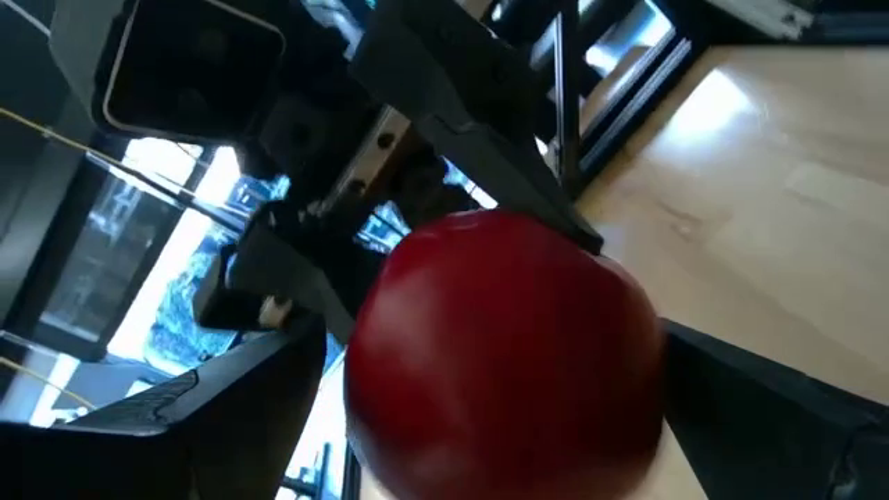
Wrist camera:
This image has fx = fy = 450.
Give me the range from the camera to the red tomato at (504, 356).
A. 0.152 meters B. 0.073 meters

B.

